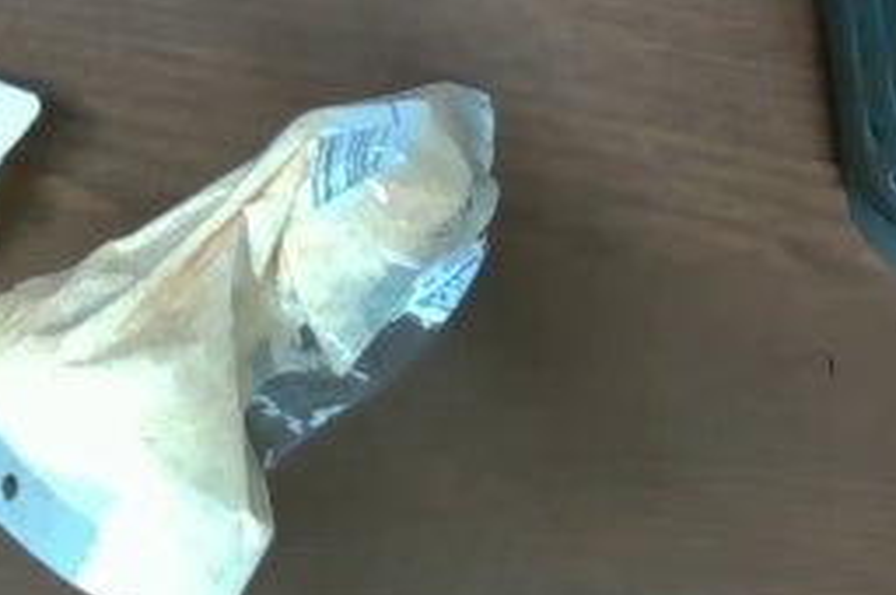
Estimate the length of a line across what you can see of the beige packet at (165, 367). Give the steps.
Physical size: about 17.1 cm
Opposite edges: (31, 553), (355, 105)
Size in the image = sqrt((355 - 31)^2 + (553 - 105)^2) = 553 px
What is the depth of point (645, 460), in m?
0.38
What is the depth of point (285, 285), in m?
0.36
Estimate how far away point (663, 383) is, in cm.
39.3
